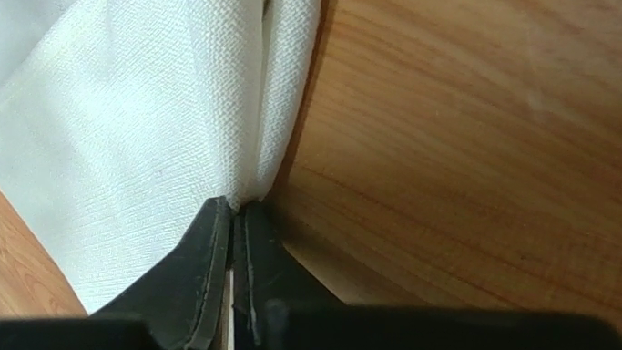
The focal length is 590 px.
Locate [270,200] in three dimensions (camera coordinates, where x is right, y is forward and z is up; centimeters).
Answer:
(-1.0, 14.6, -0.6)

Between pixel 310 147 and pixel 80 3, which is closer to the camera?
pixel 310 147

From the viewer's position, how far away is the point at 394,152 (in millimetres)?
115

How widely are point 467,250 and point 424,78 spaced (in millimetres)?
31

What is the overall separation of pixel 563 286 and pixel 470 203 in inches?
0.74

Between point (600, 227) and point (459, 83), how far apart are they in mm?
30

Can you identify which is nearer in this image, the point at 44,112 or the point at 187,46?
the point at 187,46

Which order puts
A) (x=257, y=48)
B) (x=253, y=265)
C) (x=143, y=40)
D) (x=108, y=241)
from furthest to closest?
(x=108, y=241) → (x=143, y=40) → (x=257, y=48) → (x=253, y=265)

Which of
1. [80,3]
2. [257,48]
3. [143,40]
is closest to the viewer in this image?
[257,48]

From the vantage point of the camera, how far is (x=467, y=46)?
98mm

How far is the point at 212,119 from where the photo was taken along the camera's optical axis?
13.6cm

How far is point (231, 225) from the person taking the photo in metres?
0.125

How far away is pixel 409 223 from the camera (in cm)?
11.7

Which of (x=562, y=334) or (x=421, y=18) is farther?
(x=421, y=18)

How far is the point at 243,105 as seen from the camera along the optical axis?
0.431 feet

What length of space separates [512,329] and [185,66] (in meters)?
0.126

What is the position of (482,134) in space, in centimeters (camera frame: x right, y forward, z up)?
(2.8, 10.1, 0.7)

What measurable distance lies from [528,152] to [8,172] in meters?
0.254

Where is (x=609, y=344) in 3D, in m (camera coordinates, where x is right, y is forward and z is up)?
(0.017, 0.037, -0.010)

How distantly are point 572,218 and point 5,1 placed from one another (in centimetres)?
24.2

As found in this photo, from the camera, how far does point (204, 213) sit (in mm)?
130

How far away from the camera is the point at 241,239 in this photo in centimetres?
11.6

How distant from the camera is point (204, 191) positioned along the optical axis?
0.508 feet
